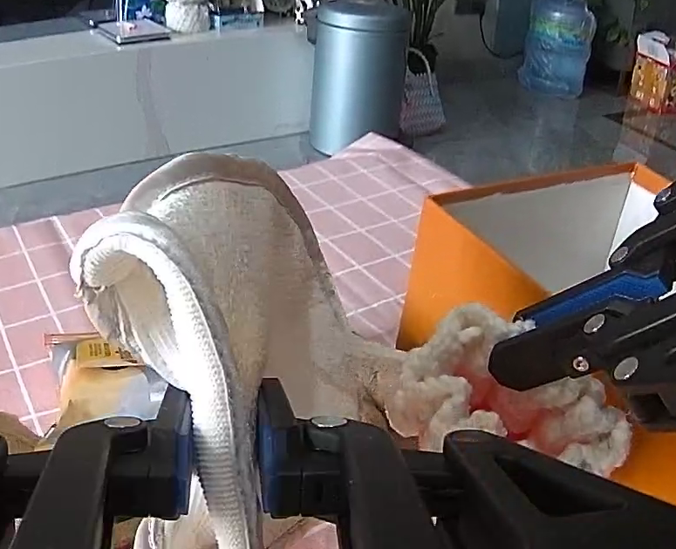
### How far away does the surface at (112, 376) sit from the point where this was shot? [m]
0.316m

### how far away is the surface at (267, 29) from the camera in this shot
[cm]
165.3cm

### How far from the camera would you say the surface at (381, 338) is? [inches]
17.3in

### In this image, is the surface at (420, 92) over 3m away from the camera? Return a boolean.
false

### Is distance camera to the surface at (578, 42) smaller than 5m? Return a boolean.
true

